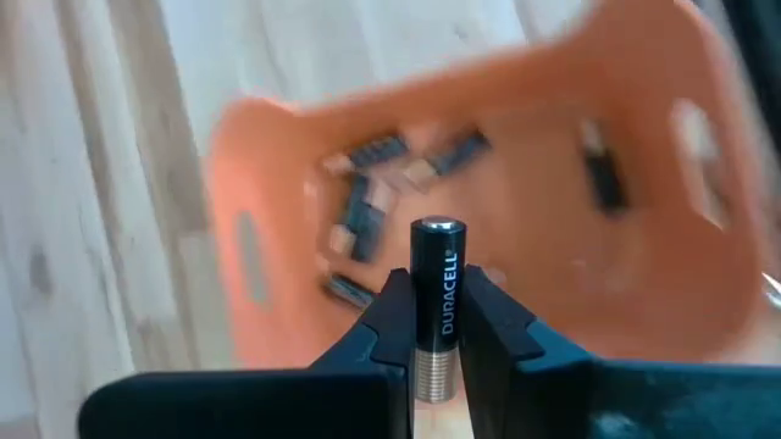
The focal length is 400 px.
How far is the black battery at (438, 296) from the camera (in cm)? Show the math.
Actual span ≈ 4.2 cm
Edge pixels: (438, 217), (438, 401)
Span in pixels = 401 − 217 = 184 px
Depth = focal length × actual span / span in pixels = 400 × 4.2 / 184 = 9.1 cm
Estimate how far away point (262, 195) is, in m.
0.211
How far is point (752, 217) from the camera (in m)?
0.134
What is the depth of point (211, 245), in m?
0.264
